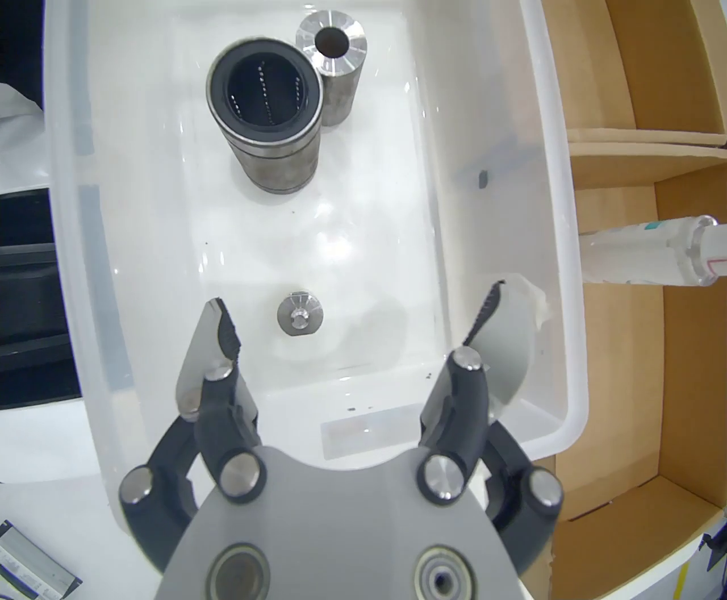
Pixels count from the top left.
Q: What distance is there between point 581,153 and point 124,254? Report lengths in centimetres.
A: 28.5
Q: Check whether the distance from the camera to point 581,153 is below 9 centimetres.
A: No.
Q: Give me the range from the camera to point 304,409. Report lengths in centimetres.
A: 19.5
